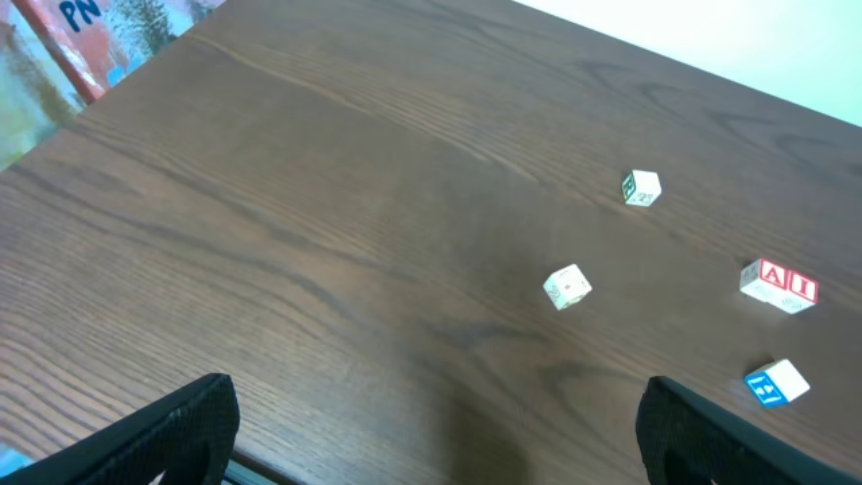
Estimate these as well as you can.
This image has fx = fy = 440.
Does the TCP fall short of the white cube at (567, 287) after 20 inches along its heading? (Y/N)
N

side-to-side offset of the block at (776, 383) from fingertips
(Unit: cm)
Roughly 31.2 centimeters right.

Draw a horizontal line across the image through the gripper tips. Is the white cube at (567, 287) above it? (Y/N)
Y.

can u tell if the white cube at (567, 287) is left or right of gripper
Easy: right.

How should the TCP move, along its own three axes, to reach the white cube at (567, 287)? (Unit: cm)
Move 12.9 centimeters right, 15.4 centimeters down and 29.2 centimeters forward.

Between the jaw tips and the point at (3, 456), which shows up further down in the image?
The point at (3, 456) is further down in the image.

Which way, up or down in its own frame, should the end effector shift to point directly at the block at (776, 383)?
In the gripper's frame, pointing straight at the block at (776, 383) requires the gripper to move down.

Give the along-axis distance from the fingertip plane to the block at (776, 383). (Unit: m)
0.228 meters ahead.

